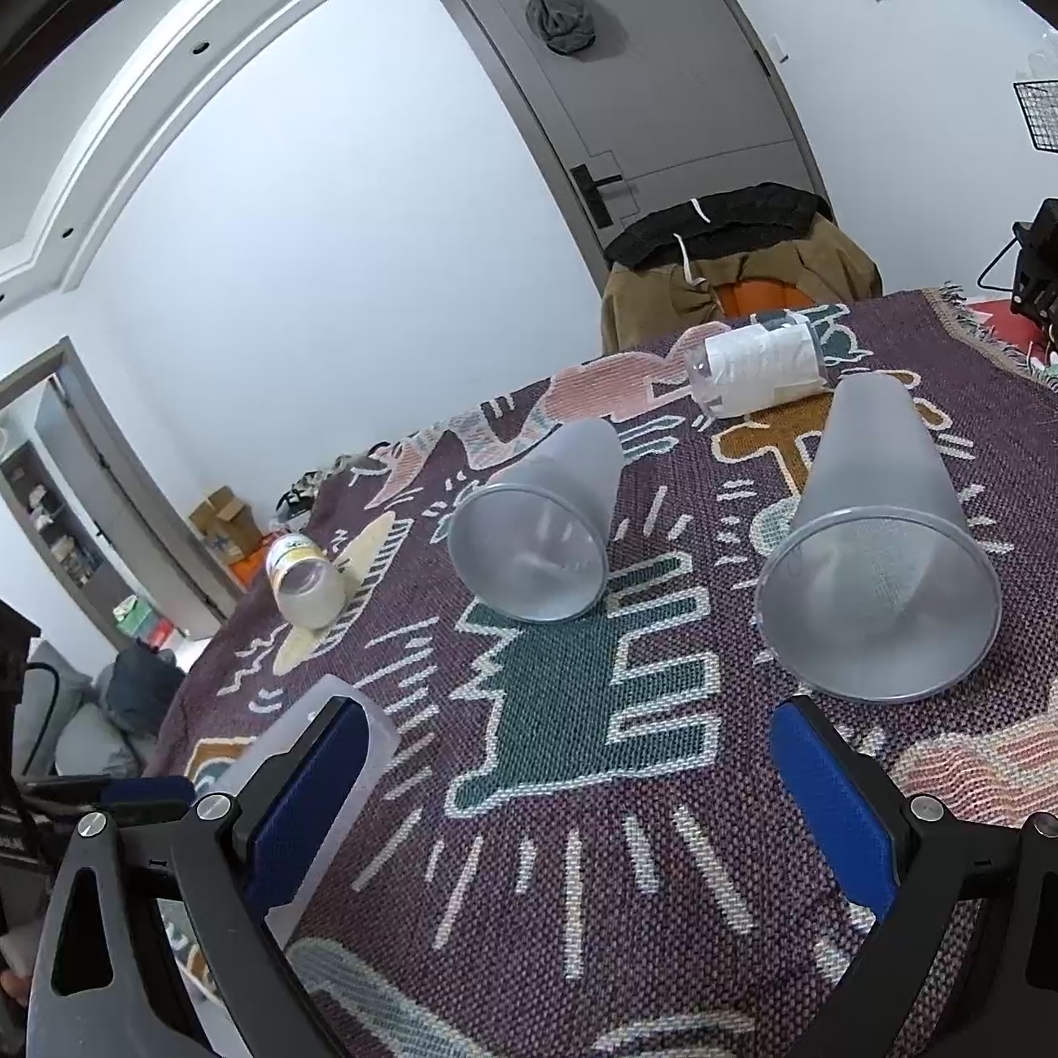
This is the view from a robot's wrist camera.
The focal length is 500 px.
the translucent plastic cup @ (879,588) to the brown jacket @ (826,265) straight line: 86.7 centimetres
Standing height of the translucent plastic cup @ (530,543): 8.0 centimetres
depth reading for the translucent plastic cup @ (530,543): 26.1 centimetres
